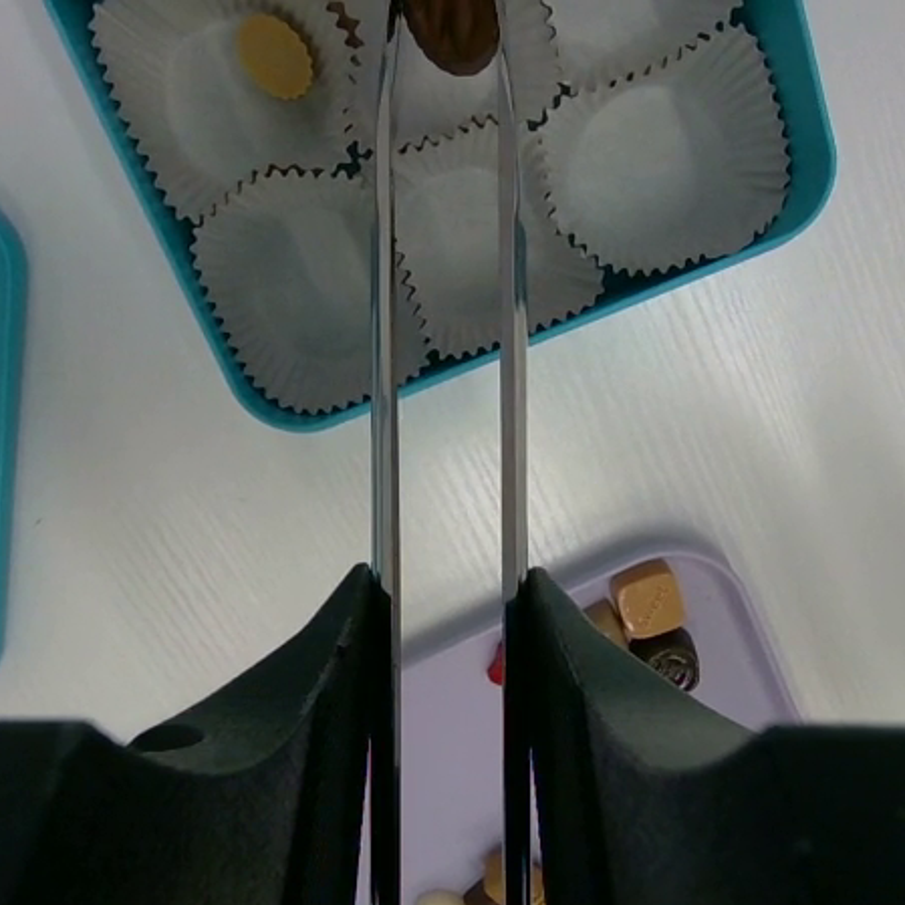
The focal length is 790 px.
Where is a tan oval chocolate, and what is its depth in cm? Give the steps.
Pixel: (275, 57)
Endpoints: (250, 78), (299, 36)
Size in the image = √((299 − 250)² + (78 − 36)²) = 65 px
Actual size ≈ 2.0 cm
Depth = focal length × actual size ÷ size in the image = 790 × 2.0 ÷ 65 = 24.3 cm
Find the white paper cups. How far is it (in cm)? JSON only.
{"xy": [648, 172], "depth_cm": 26.5}
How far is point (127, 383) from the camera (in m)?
0.277
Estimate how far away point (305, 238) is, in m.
0.261
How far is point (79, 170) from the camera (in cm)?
25.6
